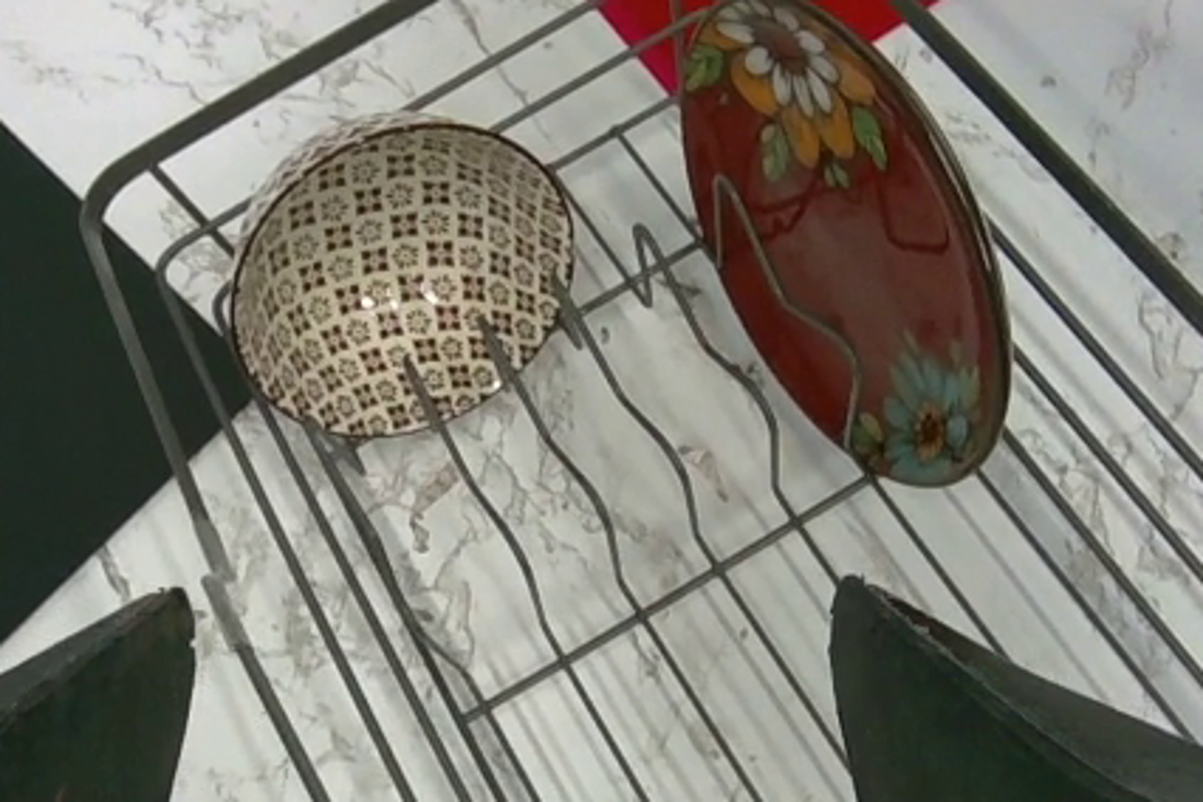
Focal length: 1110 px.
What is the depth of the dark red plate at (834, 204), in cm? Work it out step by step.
Physical size ≈ 15.1 cm
Edges: (728, 2), (965, 474)
Size in the image = √((965 − 728)² + (474 − 2)²) = 528 px
Distance = focal length × physical size ÷ size in the image = 1110 × 15.1 ÷ 528 = 31.7 cm
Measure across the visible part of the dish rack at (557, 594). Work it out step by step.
Physical size ≈ 30.8 cm
Edges: (303, 782), (1178, 271)
Size in the image = √((1178 − 303)² + (782 − 271)²) = 1013 px
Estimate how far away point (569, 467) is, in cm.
41.1
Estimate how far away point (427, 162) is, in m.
0.347
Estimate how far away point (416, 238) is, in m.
0.396
